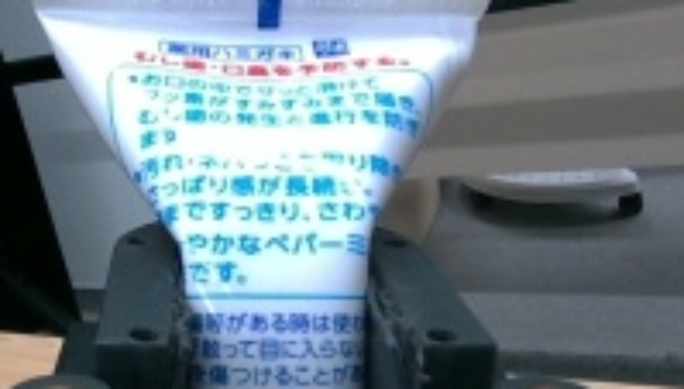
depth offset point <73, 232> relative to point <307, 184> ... 1.54 m
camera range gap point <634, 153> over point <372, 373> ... 1.23 m
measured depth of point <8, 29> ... 1.85 m
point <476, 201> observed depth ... 2.01 m
